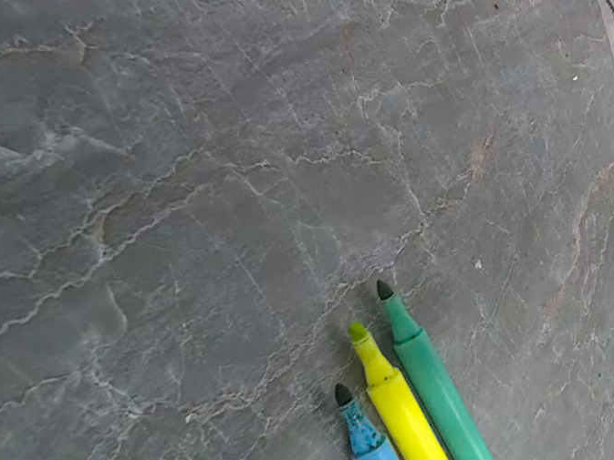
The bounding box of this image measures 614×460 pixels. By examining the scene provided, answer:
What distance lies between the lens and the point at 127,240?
219mm

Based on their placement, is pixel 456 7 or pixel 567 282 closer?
pixel 456 7

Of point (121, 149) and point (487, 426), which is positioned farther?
point (487, 426)

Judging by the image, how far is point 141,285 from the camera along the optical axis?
219 millimetres

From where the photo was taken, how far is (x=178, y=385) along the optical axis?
0.718 feet

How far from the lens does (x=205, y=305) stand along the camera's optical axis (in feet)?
0.75

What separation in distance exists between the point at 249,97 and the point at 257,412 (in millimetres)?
107

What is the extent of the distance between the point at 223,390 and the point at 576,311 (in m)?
0.24

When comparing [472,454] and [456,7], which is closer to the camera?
[472,454]

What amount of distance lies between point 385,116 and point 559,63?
0.20 meters

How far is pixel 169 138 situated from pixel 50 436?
8.9 cm

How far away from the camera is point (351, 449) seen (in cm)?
24.7

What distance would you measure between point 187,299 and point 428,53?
176 millimetres

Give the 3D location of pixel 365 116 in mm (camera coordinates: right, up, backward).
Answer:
(27, 48, -289)

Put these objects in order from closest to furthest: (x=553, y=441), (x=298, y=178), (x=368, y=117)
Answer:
(x=298, y=178) < (x=368, y=117) < (x=553, y=441)

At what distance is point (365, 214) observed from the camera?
27.8cm

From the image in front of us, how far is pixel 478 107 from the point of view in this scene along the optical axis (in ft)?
1.14

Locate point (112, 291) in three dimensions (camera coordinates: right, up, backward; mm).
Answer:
(-51, -17, -214)

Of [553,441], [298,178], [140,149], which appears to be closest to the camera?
[140,149]

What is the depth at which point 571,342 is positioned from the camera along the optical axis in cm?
36.2

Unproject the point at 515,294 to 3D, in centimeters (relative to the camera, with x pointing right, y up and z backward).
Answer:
(11.6, -3.5, -33.5)

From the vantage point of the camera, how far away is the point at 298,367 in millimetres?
244

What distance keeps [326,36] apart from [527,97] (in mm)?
165
